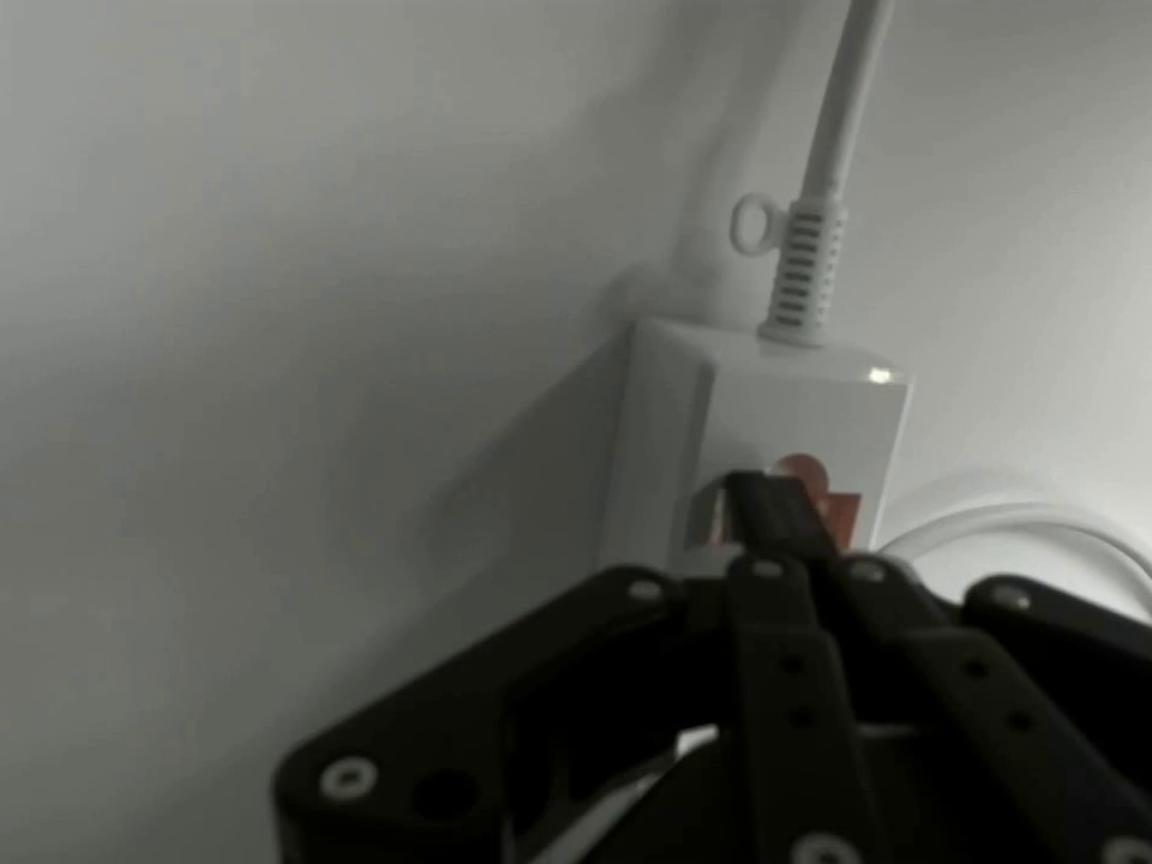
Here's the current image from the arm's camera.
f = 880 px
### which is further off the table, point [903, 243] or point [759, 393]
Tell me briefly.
Point [759, 393] is higher.

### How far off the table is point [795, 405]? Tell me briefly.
Its height is 44 millimeters.

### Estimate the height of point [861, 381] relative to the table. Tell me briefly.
Its height is 44 millimeters.

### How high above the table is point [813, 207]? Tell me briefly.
It's 25 millimeters up.

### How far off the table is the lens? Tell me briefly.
It's 189 millimeters up.

